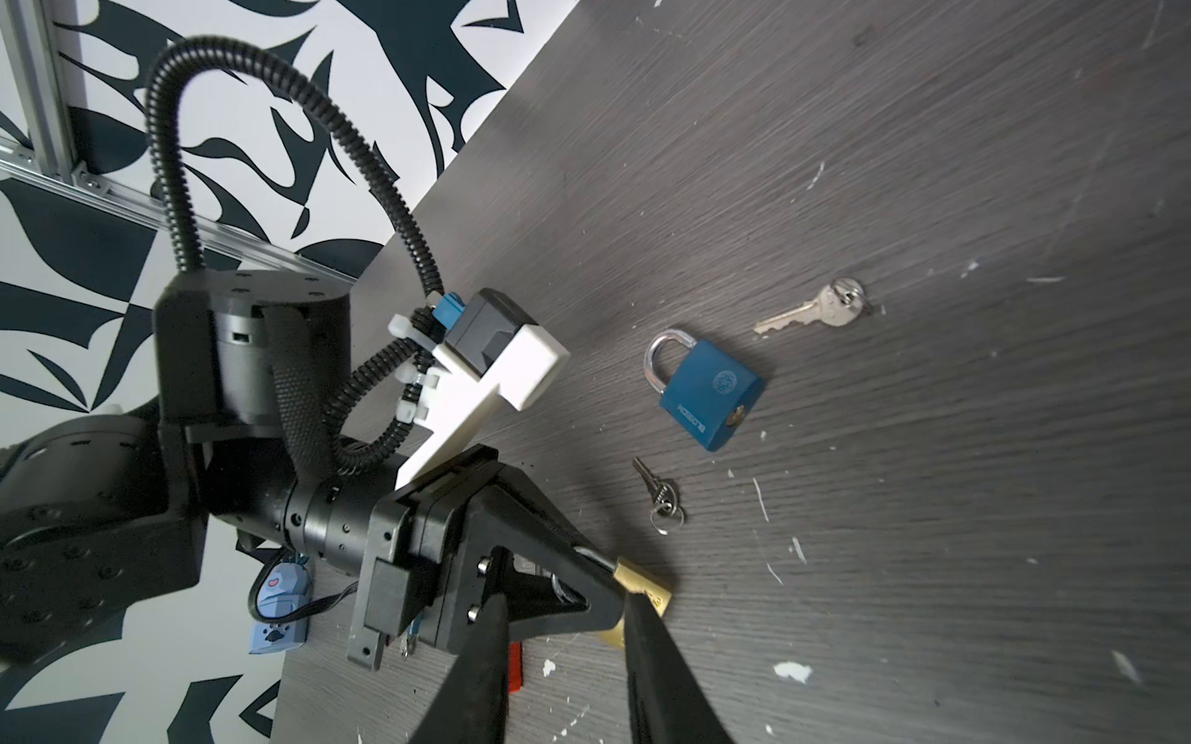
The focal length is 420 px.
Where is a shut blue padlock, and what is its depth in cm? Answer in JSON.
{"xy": [709, 392], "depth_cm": 18.6}
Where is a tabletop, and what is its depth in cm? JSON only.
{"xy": [966, 193], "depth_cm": 14.7}
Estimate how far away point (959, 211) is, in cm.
14.7
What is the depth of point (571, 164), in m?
0.341
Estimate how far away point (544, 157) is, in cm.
38.0
